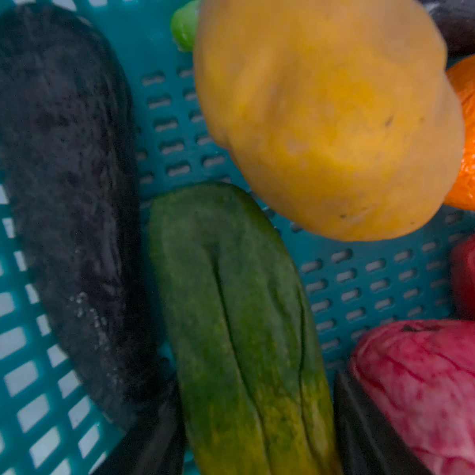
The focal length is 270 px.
Estimate the distance from the fingertips to the green-yellow cucumber. (Unit: cm) Answer: 3.7 centimeters
Tell the distance of the fingers tips to the dark eggplant. (Unit: cm) Answer: 8.4 centimeters
The mango: lateral and vertical shift needed to align the TCP (cm)? Answer: 1.3 centimeters to the right; 8.2 centimeters up
How much distance separates the camera from the mango (cm)? Answer: 5.3 centimeters
